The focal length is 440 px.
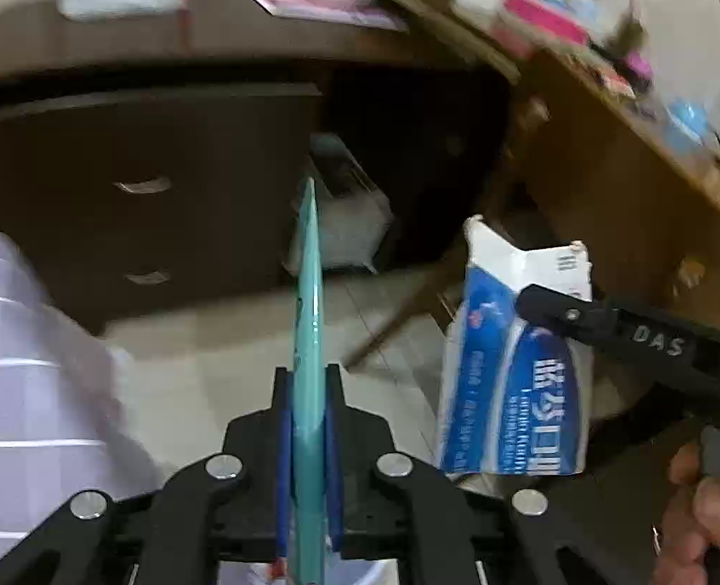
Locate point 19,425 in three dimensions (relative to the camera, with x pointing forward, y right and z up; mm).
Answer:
(128, -132, -56)

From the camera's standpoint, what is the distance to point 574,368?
7.29 inches

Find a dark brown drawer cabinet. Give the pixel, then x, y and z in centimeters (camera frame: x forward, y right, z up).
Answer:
(157, 180), at (63.1, -32.1, 17.9)

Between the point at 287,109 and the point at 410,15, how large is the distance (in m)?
0.48

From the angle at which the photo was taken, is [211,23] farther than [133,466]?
Yes

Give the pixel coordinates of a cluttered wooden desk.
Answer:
(619, 138)

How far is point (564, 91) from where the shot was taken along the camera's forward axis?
43.6cm

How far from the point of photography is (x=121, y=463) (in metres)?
0.15

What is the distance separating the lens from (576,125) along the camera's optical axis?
1.427 feet

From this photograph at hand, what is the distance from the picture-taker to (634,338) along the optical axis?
0.13 metres

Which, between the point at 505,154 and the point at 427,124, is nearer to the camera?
the point at 505,154

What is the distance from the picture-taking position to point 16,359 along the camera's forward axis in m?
0.14

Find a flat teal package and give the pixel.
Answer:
[308, 308]

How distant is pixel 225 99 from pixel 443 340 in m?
0.84

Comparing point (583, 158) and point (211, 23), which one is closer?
point (583, 158)

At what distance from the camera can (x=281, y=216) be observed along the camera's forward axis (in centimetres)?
83.3

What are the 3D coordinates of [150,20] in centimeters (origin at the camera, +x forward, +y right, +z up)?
(54.9, -32.7, 44.2)

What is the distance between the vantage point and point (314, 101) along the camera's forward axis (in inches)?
25.10

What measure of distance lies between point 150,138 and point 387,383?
0.75 meters

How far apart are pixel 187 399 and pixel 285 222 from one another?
424 mm
